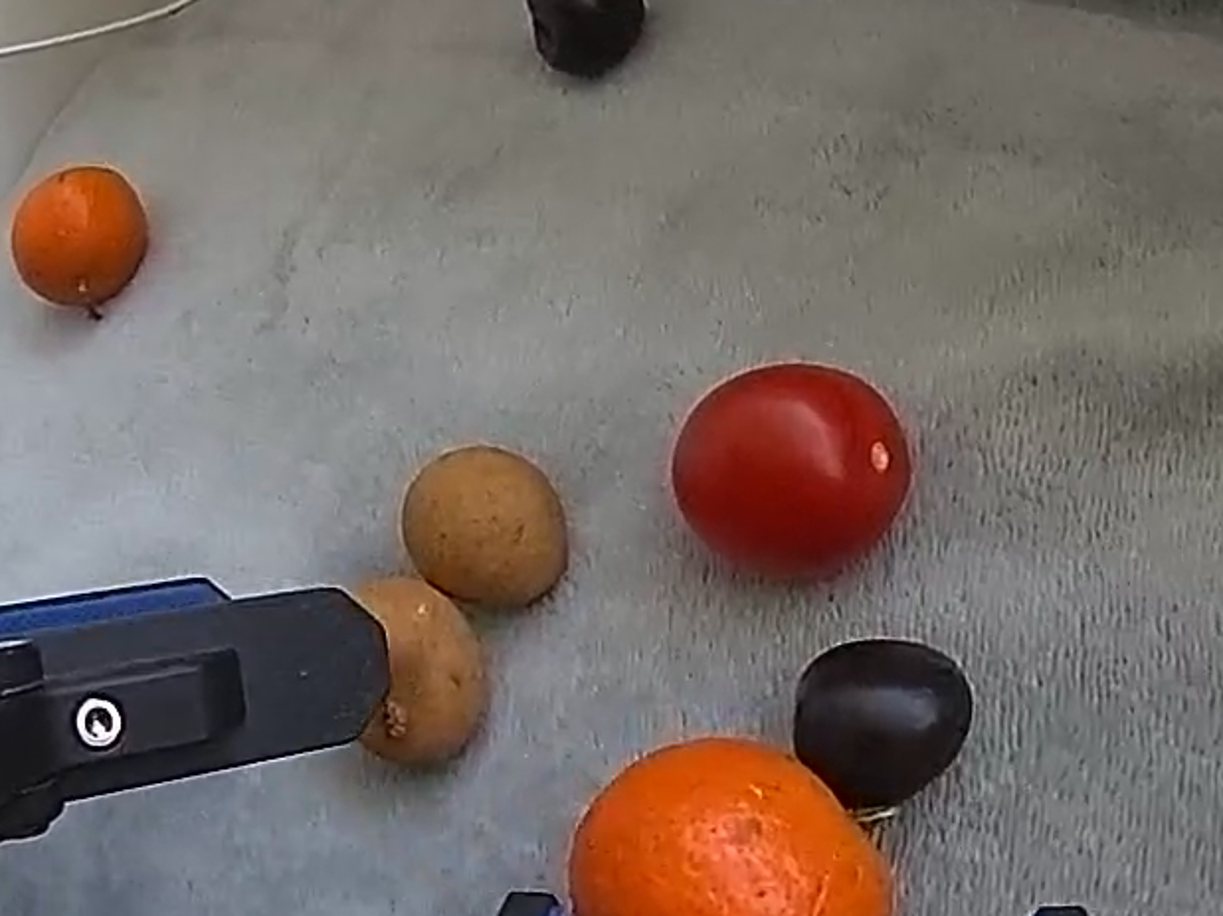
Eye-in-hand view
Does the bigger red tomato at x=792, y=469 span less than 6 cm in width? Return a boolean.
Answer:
true
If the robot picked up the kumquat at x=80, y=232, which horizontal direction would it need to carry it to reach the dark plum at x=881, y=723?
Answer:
right
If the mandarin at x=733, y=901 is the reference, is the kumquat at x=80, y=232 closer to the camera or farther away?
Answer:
farther
